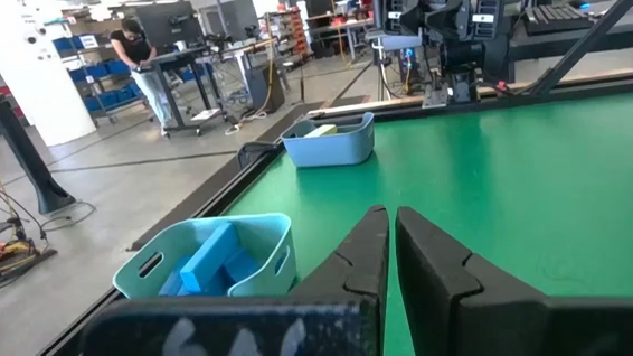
Input: Roughly how long would you say the blue block at pixel [217, 249] is?
(A) 105mm
(B) 70mm
(C) 47mm
(D) 156mm
Output: B
Input: need width of the blue block at pixel [217, 249]
(A) 138mm
(B) 78mm
(C) 44mm
(D) 25mm
Output: D
Input: Camera-to-blue block at pixel [217, 249] range?
(A) 341mm
(B) 235mm
(C) 162mm
Output: A
